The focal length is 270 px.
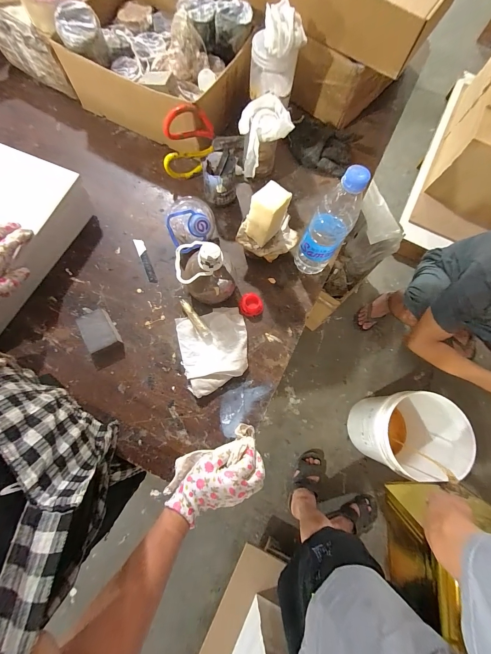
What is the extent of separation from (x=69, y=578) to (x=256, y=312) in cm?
42.7

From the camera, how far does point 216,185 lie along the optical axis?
19.89 inches

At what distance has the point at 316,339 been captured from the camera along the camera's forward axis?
1.321m

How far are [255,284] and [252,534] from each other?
106.4 cm

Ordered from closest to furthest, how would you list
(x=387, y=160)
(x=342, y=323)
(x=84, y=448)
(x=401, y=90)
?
(x=84, y=448), (x=401, y=90), (x=342, y=323), (x=387, y=160)

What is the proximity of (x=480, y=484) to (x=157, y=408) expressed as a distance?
1439 millimetres

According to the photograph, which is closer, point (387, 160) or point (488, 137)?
point (488, 137)

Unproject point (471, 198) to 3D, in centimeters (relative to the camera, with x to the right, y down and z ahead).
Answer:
(106.6, -61.0, 127.8)

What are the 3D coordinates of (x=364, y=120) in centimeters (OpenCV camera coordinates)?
(27.4, -47.6, 62.3)

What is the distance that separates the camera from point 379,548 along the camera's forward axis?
40.74 inches

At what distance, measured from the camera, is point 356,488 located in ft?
3.673

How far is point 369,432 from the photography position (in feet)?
3.270

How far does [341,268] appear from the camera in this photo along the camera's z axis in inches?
40.54

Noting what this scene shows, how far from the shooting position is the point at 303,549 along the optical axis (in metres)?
0.790

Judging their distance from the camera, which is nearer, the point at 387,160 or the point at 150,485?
the point at 150,485

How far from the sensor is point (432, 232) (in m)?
1.307

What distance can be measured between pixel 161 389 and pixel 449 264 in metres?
1.122

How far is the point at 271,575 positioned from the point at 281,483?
0.969ft

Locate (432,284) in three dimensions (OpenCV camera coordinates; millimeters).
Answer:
(680, -155, 983)

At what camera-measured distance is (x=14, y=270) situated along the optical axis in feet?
1.377

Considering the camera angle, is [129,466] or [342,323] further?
[342,323]

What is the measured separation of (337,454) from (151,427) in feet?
3.278

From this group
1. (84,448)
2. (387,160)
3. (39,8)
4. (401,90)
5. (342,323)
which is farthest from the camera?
(387,160)
